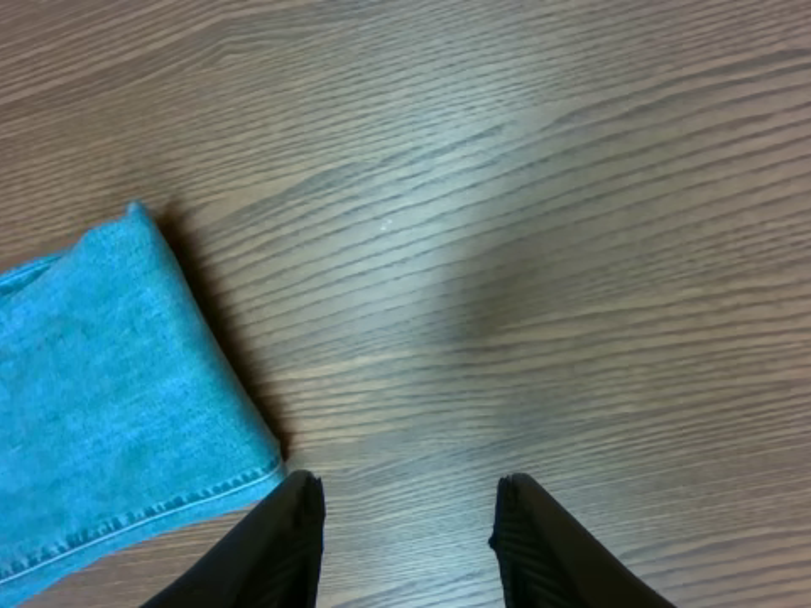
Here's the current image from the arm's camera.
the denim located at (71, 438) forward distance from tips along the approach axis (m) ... 0.218
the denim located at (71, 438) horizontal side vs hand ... left
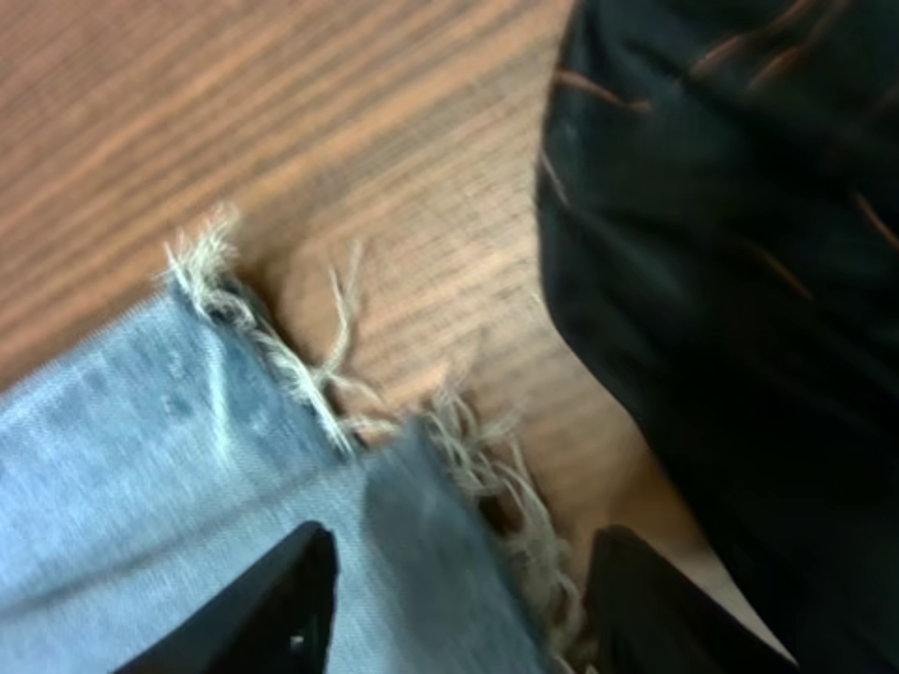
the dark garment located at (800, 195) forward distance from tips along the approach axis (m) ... 0.015
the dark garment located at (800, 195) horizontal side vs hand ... right
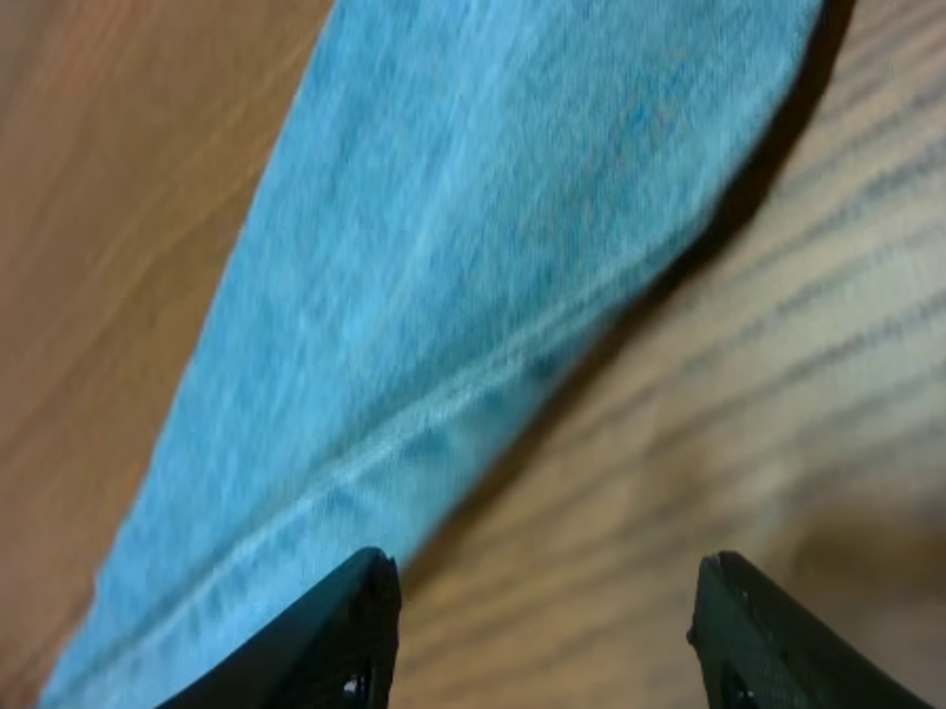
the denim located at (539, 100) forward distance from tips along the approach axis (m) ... 0.090
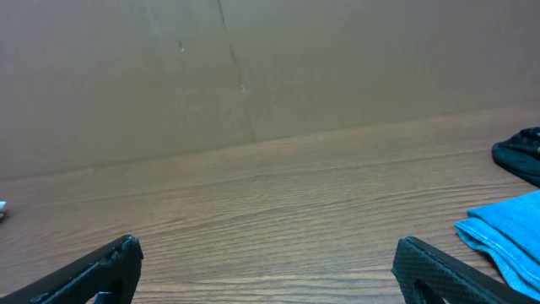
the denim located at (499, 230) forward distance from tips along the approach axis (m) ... 0.142
